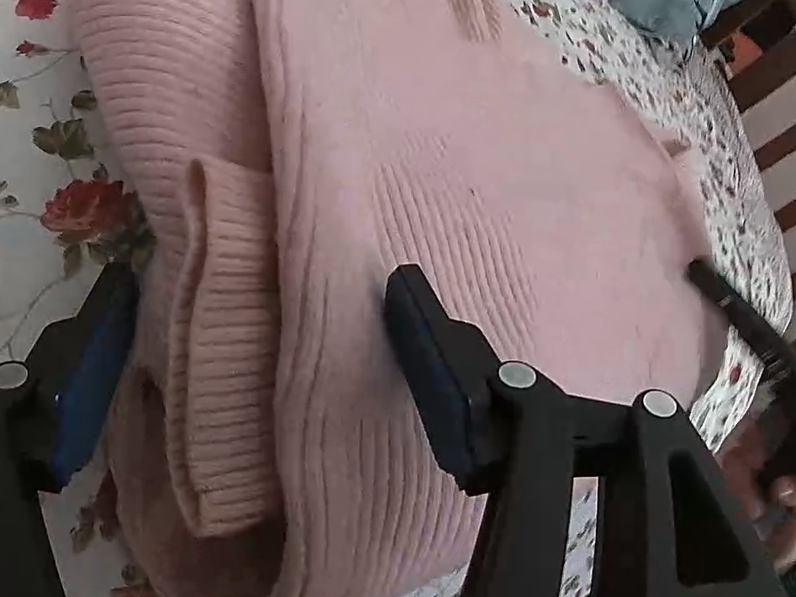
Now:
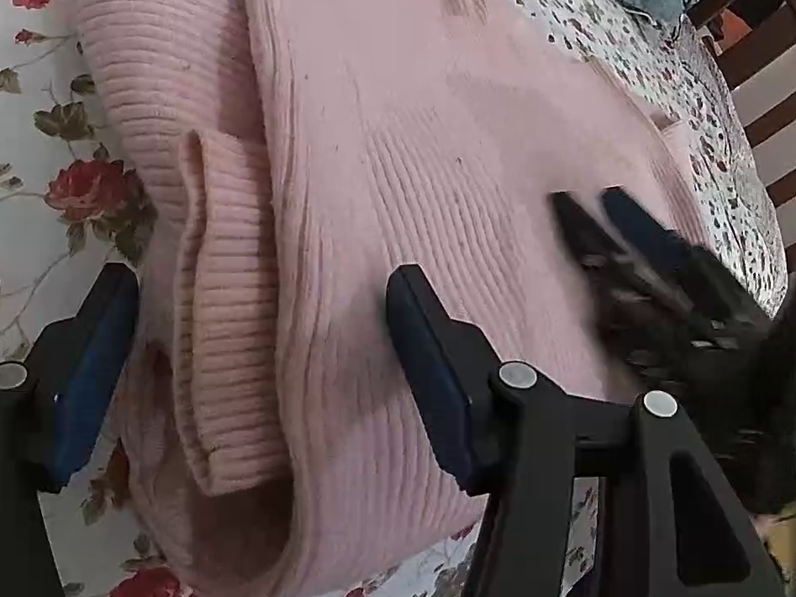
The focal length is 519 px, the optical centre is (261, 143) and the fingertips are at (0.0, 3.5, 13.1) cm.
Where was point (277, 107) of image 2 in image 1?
[286, 132]
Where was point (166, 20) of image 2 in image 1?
[172, 38]
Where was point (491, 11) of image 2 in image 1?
[505, 32]
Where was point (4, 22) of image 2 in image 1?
[5, 32]
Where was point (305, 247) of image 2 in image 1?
[309, 283]
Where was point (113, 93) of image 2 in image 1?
[115, 115]
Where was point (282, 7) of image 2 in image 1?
[293, 26]
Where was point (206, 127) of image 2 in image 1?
[210, 154]
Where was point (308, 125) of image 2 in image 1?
[317, 151]
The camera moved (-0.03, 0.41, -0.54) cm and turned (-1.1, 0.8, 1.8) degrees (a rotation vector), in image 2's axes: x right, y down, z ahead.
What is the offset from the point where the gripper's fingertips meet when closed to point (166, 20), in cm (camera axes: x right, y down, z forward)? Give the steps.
Match in image 1: (172, 38)
Lens distortion: too large to triangulate
Depth ≈ 12.2 cm
Right of the camera = (x - centre x) × depth / focal length = (166 - 261) × 12.2 / 519 = -2.2 cm
Down from the camera = (y - centre y) × depth / focal length = (20 - 143) × 12.2 / 519 = -2.9 cm
Offset = (right, down, depth) - fingertips = (-2.2, -2.9, 12.2) - (0.0, 3.5, 13.1) = (-2.2, -6.4, -0.9) cm
Would closing now pinch that exact spot? no
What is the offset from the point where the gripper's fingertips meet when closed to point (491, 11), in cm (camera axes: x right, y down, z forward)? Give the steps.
Match in image 1: (505, 32)
Lens distortion: too large to triangulate
Depth ≈ 27.5 cm
Right of the camera ≈ 13.4 cm
Down from the camera ≈ -7.7 cm
Offset = (right, down, depth) - fingertips = (13.4, -7.7, 27.5) - (0.0, 3.5, 13.1) = (13.4, -11.2, 14.4) cm
Would closing now pinch that exact spot? no
